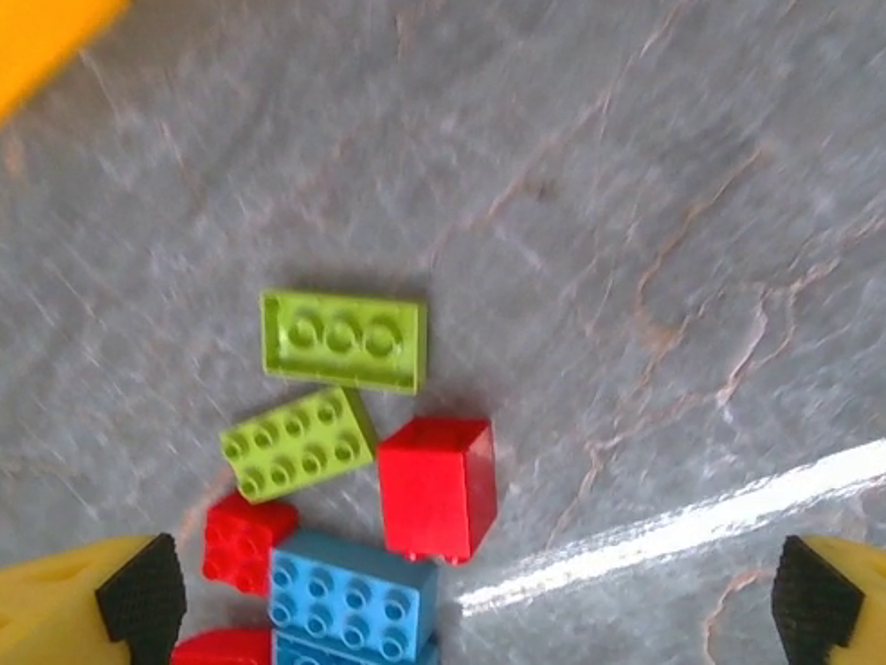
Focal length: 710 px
Prompt: By how much should the gripper move forward to bring its tips level with the lime green lego at column 364, row 343? Give it in mm. Just the number.
Response: 155

Prompt: Please say if the lime green lego at column 364, row 343 is on the left or right of the tool.
Response: left

